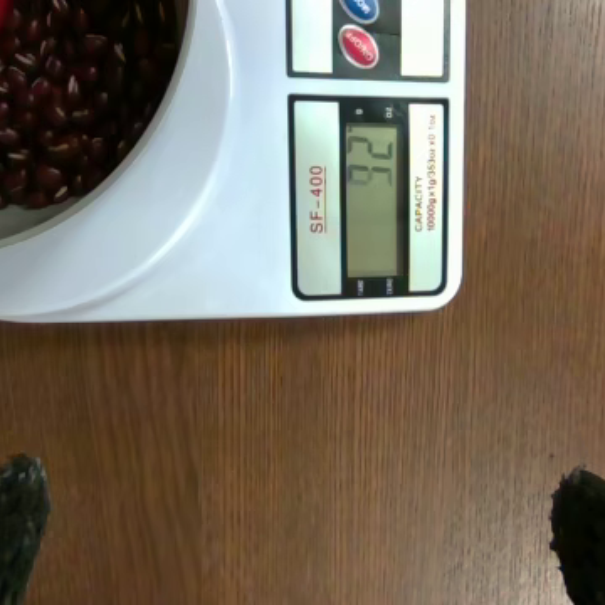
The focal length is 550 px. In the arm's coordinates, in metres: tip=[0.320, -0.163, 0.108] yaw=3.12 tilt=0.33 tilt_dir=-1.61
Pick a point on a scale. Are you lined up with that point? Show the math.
Scale: at (278, 209)
Where the gripper would land: (306, 353)
Gap right in the image ≈ -0.010 m
Gap up in the image ≈ 0.055 m
Image right, in the arm's axes = (cos(yaw), sin(yaw)) = (cos(3.12), sin(3.12)) = (-1.000, 0.022)
Image up, in the arm's axes = (-sin(yaw), cos(yaw)) = (-0.022, -1.000)
Move = gap right × image right + gap up × image up = -0.010 × (-1.000, 0.022) + 0.055 × (-0.022, -1.000) = (0.009, -0.055) m
Goal = tip + move = (0.320, -0.163) + (0.009, -0.055) = (0.329, -0.218) m
Distance to move = √(0.009² + (-0.055)²) = 0.056 m
Lined up (within 0.02 m)? 0.056 ≥ 0.02, so no
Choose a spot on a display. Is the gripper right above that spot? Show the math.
Display: at (373, 261)
Where the gripper would land: (306, 353)
Gap right in the image ≈ 0.023 m
Gap up in the image ≈ 0.038 m
Image right, in the arm's axes = (cos(yaw), sin(yaw)) = (cos(3.12), sin(3.12)) = (-1.000, 0.022)
Image up, in the arm's axes = (-sin(yaw), cos(yaw)) = (-0.022, -1.000)
Move = gap right × image right + gap up × image up = 0.023 × (-1.000, 0.022) + 0.038 × (-0.022, -1.000) = (-0.024, -0.037) m
Goal = tip + move = (0.320, -0.163) + (-0.024, -0.037) = (0.296, -0.200) m
Distance to move = √((-0.024)² + (-0.037)²) = 0.044 m
Lined up (within 0.02 m)? 0.044 ≥ 0.02, so no
